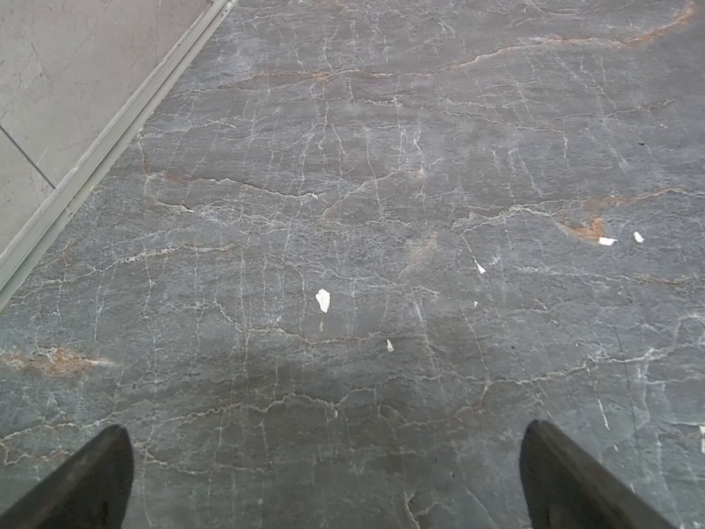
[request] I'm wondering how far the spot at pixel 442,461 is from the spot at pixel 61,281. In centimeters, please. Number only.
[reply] 19.2
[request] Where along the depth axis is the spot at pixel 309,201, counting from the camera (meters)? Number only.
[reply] 0.210
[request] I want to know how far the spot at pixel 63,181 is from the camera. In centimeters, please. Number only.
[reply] 27.4
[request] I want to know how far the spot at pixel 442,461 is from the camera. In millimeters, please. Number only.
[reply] 146
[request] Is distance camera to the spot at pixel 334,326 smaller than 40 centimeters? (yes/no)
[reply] Yes.
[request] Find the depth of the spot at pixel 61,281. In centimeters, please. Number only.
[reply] 19.2
